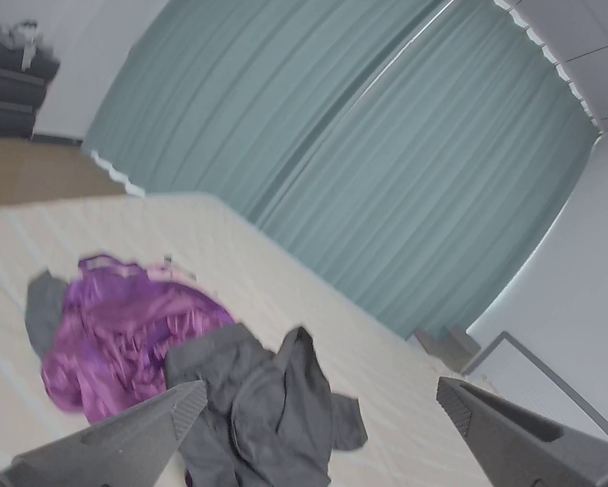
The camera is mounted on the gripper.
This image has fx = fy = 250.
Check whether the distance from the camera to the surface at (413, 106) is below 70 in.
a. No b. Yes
b
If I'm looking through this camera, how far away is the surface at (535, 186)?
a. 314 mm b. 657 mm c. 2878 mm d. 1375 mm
d
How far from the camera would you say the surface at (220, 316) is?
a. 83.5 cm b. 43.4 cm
b
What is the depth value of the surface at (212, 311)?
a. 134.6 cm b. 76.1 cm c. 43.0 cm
c
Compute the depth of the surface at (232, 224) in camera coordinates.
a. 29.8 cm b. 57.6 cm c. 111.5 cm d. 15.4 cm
c
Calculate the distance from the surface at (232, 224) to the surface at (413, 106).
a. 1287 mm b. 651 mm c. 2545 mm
a
